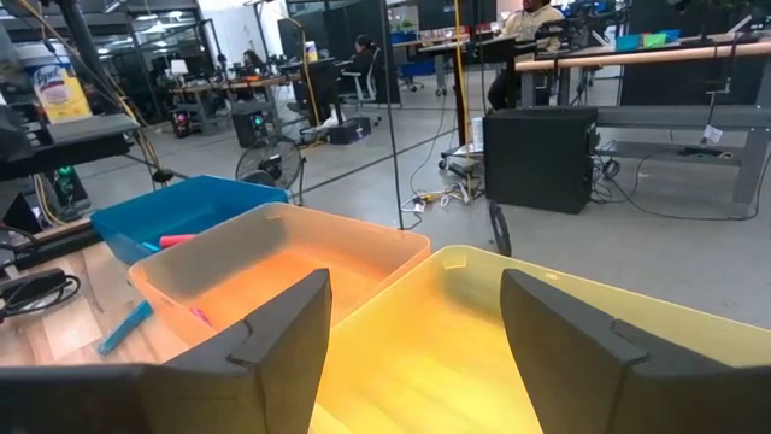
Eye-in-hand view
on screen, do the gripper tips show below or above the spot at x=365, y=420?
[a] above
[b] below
a
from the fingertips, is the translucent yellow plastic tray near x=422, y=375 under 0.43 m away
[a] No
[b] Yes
b
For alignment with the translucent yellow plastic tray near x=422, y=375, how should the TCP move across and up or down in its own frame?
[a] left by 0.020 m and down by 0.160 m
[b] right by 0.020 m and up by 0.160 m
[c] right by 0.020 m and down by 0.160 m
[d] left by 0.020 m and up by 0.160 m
c
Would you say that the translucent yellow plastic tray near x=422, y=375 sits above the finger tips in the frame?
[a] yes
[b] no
b
